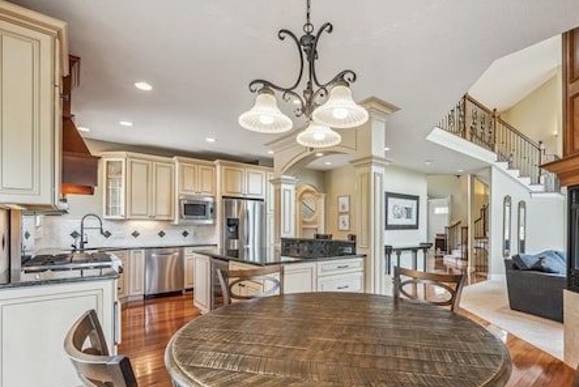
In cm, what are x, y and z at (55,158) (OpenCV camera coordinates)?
(-138, -19, 217)

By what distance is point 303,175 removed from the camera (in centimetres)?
761

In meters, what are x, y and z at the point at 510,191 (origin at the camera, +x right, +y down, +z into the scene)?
(4.80, -0.03, 6.69)

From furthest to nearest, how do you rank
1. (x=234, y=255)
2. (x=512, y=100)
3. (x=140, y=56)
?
(x=512, y=100) → (x=234, y=255) → (x=140, y=56)

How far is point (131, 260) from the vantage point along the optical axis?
5.15 meters

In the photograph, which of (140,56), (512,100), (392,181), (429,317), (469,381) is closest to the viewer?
(469,381)

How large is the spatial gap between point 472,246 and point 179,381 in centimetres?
823

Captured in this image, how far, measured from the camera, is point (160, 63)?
2920 mm

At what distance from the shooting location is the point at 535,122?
8.12 metres

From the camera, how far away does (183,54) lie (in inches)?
108

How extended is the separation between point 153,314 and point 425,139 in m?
4.45

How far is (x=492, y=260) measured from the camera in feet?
21.0

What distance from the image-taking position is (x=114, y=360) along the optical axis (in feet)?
2.38

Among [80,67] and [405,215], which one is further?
[405,215]

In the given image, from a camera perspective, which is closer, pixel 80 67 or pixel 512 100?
pixel 80 67

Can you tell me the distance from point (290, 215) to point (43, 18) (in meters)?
4.29

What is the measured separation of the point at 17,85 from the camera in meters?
2.09

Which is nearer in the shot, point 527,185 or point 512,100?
point 527,185

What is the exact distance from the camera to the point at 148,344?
10.6 feet

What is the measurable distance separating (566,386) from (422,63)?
8.68 ft

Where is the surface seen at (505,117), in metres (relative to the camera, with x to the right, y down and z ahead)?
(6.43, -2.24, 9.37)

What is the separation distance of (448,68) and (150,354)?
355 cm

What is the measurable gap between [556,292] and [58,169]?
4.87 meters
